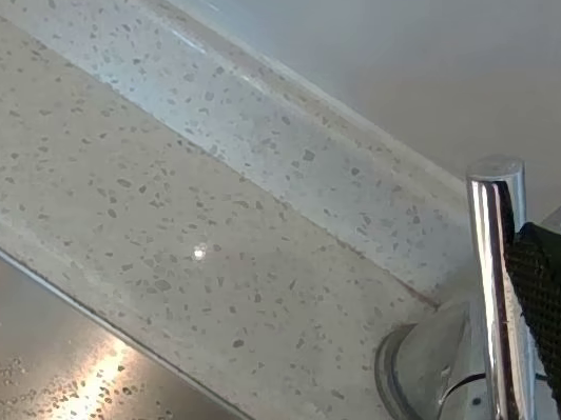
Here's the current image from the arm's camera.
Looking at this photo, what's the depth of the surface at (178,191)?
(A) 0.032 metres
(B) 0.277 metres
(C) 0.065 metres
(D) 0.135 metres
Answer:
B
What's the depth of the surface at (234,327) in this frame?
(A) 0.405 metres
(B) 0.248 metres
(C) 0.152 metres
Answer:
B
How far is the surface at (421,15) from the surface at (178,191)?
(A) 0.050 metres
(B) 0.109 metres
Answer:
B
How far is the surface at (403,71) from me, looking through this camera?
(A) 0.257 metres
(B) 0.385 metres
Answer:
A
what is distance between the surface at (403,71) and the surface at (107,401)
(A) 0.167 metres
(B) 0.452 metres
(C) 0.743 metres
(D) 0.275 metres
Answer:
A
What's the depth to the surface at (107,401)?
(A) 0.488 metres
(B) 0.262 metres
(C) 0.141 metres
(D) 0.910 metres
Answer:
B
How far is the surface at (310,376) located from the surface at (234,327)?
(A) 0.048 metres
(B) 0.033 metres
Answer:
B
